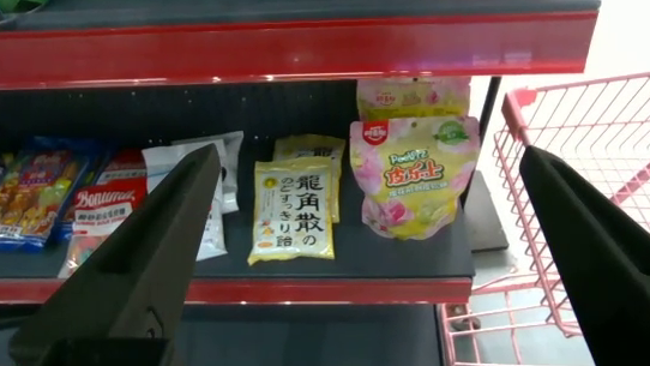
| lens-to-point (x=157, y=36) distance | 27.9 centimetres |
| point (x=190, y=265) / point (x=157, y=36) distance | 23.3 centimetres |
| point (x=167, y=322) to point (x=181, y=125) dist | 71.0 centimetres |
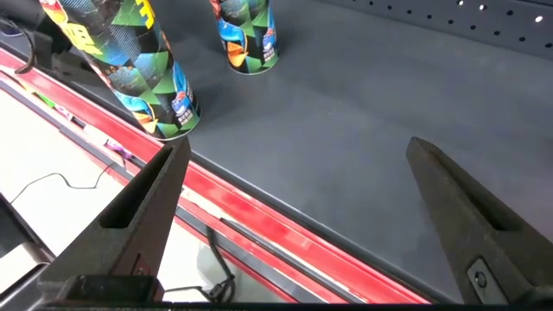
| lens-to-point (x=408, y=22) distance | 36.6 centimetres |
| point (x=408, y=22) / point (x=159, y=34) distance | 31.1 centimetres |
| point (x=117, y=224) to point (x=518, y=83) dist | 38.3 centimetres |
